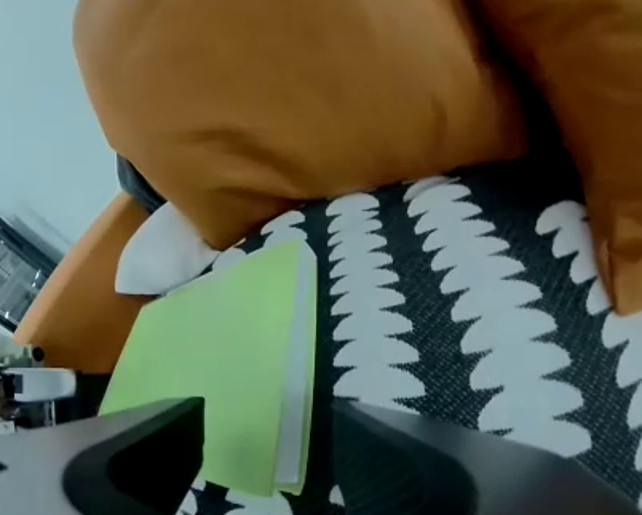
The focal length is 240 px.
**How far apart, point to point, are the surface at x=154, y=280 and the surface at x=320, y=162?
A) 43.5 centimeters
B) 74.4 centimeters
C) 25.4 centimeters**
C)

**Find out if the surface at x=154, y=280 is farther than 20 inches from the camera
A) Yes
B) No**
B)

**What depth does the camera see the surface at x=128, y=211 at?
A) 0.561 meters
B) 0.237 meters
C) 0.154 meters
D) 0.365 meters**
D)

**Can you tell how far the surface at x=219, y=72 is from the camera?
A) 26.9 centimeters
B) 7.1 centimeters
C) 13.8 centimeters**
C)

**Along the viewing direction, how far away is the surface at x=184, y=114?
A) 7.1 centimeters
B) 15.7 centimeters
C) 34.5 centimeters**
B)

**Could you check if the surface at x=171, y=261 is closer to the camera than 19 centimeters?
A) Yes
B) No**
B)

